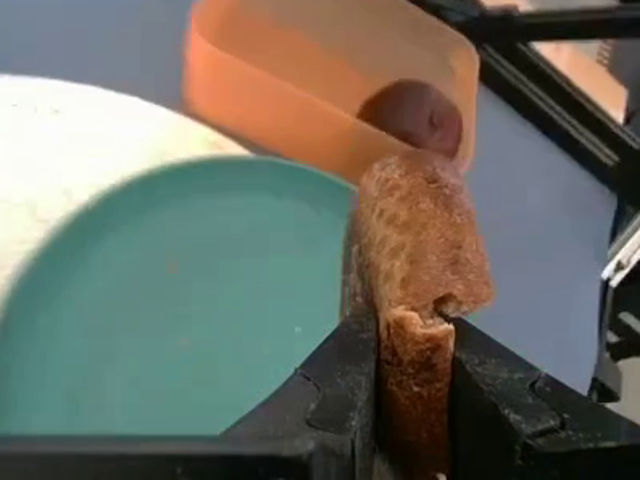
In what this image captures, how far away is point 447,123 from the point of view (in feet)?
1.04

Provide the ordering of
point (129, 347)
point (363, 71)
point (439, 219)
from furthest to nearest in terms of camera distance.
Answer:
point (363, 71) → point (129, 347) → point (439, 219)

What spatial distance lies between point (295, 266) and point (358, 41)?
176 millimetres

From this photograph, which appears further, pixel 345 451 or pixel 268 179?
pixel 268 179

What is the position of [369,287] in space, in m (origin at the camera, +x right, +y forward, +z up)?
(0.010, 0.107, -0.010)

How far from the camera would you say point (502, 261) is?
15.59 inches

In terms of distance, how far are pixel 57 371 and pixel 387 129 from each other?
0.22 metres

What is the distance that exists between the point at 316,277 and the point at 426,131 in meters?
0.11

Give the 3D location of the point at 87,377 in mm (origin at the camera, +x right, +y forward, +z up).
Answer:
(-107, 245, -64)

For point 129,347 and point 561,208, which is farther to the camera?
point 561,208

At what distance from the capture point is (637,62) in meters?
0.63

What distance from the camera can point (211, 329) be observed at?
27.6 cm

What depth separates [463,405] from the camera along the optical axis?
0.07 metres

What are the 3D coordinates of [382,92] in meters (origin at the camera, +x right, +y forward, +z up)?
(0.041, 0.339, 0.096)

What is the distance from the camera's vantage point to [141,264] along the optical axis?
270 millimetres

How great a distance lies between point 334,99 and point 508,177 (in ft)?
0.55

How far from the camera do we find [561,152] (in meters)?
0.48

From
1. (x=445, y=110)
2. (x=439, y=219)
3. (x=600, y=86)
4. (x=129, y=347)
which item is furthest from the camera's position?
(x=600, y=86)

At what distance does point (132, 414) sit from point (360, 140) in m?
0.19

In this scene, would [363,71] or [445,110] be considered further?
[363,71]

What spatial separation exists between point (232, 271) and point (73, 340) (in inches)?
3.32

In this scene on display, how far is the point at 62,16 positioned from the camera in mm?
325

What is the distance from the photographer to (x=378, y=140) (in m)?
0.30
